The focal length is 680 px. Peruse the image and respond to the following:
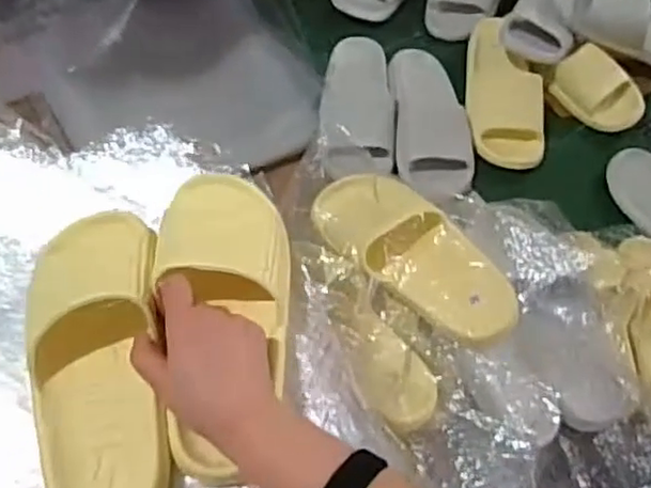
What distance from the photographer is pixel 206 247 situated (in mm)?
559

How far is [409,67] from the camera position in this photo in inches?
41.76

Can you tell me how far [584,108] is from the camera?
1.069 m

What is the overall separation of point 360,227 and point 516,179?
1.254 feet

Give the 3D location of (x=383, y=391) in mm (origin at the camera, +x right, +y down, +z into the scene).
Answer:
(54, 138, 633)

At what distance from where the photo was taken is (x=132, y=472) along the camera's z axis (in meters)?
0.504

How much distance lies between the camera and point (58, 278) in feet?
1.845

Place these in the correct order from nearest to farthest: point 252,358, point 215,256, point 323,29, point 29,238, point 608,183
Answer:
1. point 252,358
2. point 215,256
3. point 29,238
4. point 608,183
5. point 323,29

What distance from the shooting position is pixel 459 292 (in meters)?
0.668

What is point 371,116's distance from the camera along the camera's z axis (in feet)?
3.293

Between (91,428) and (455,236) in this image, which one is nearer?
(91,428)

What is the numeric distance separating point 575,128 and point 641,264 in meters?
0.276

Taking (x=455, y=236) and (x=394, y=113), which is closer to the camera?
(x=455, y=236)

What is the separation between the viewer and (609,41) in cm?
107.2

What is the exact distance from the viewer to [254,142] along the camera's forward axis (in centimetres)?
102.8

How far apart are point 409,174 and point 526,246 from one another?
0.304 meters

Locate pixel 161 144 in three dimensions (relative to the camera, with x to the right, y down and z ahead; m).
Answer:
(-0.160, -0.097, 0.664)

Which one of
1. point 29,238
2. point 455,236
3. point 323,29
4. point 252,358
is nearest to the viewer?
point 252,358

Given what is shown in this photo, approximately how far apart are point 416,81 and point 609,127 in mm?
315

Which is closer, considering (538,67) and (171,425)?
(171,425)

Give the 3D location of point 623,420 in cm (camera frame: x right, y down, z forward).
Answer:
(33.2, 19.6, 74.7)

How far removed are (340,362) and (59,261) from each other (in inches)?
9.79

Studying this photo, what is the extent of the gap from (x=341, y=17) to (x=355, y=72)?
14.4cm
